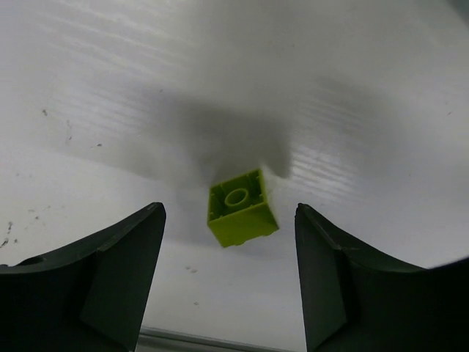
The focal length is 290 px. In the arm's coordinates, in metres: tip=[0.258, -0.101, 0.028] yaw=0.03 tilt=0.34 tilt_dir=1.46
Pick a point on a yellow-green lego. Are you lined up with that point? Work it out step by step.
Yellow-green lego: pixel (239, 213)
Going straight down, the gripper lands at: (222, 210)
Offset right in the picture ≈ 0.008 m
Offset up in the picture ≈ 0.007 m
Picture right, in the arm's axes = (cos(yaw), sin(yaw)) = (cos(0.03), sin(0.03)) = (1.000, 0.030)
Picture up, in the arm's axes = (-sin(yaw), cos(yaw)) = (-0.030, 1.000)
Move = offset right × picture right + offset up × picture up = 0.008 × (1.000, 0.030) + 0.007 × (-0.030, 1.000) = (0.008, 0.007) m
Goal = tip + move = (0.258, -0.101) + (0.008, 0.007) = (0.266, -0.094) m
Distance to move = √(0.008² + 0.007²) = 0.011 m
Lined up (within 0.02 m)? 0.011 < 0.02, so yes
